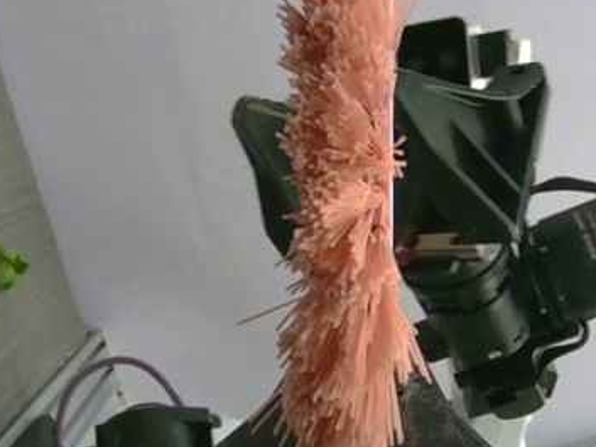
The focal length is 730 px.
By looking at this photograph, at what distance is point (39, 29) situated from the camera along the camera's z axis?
0.767m

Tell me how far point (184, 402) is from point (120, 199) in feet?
0.787

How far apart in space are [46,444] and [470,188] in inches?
19.07

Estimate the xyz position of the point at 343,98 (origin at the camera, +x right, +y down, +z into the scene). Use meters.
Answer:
(0.005, -0.014, 0.085)

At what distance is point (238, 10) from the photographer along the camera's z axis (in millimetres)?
770

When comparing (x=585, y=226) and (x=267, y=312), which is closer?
(x=585, y=226)

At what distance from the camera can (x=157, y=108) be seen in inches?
30.84

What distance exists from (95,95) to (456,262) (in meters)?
0.558

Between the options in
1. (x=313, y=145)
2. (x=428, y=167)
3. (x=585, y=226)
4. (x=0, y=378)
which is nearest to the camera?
(x=313, y=145)

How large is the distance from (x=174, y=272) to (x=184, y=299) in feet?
0.106

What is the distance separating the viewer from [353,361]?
81mm

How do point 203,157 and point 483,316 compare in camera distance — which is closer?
point 483,316

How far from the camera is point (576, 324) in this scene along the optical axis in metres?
0.384

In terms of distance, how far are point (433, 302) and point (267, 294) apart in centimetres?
48.0

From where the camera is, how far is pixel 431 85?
0.248m

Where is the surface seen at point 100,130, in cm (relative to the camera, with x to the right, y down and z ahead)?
(-20.1, -9.4, 78.5)

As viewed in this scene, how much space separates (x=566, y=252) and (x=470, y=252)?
0.253 ft

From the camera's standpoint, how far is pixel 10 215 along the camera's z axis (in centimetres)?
68.8

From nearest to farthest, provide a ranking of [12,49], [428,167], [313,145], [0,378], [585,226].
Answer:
[313,145], [428,167], [585,226], [0,378], [12,49]

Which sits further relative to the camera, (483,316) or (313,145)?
(483,316)

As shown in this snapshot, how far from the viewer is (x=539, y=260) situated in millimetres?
361

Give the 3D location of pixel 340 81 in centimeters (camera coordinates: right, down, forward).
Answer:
(0.5, -1.6, 8.4)

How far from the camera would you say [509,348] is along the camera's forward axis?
1.233ft
